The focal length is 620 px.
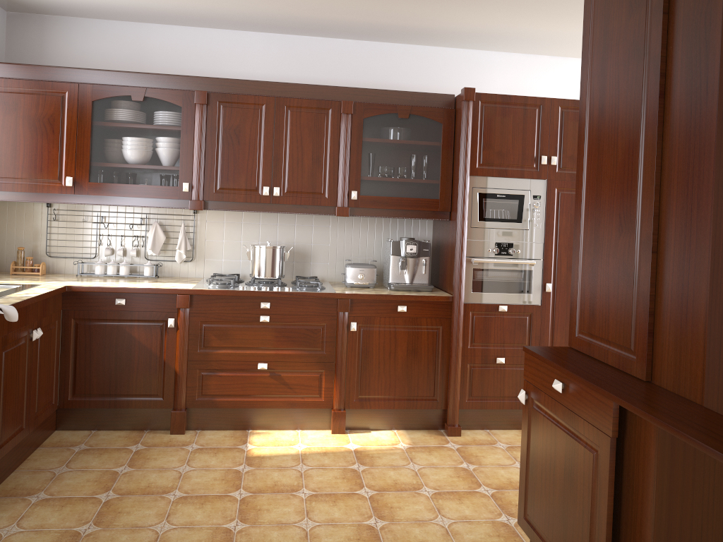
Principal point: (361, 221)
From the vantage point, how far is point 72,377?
3442 mm

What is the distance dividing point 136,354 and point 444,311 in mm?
1772

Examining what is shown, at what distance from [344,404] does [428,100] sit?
6.18 feet

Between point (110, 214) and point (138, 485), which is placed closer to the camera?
point (138, 485)

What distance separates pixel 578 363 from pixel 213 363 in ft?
7.08

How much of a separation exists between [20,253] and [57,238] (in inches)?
9.1

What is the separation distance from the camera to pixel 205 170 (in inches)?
143

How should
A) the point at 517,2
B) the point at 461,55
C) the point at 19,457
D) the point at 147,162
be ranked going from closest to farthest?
the point at 19,457 < the point at 517,2 < the point at 147,162 < the point at 461,55

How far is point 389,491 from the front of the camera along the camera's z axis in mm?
2865

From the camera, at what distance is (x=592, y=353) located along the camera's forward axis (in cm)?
217

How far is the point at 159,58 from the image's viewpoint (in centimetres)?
404

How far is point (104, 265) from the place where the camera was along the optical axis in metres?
3.90

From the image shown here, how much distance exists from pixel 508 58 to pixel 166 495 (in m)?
3.40

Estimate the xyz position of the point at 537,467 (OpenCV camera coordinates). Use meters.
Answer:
(0.62, 0.86, 2.18)

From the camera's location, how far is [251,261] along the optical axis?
12.5ft

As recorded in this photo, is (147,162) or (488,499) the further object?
(147,162)

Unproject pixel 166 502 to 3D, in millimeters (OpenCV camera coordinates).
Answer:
(-831, 1201, 2658)

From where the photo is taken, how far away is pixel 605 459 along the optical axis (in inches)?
68.8

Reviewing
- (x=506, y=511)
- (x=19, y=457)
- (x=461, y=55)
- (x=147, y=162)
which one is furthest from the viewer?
(x=461, y=55)

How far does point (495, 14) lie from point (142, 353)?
2759 mm

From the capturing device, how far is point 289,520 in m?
2.55

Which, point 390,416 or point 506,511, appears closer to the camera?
point 506,511

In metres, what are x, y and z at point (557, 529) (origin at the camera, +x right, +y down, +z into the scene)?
(0.63, 1.00, 2.02)
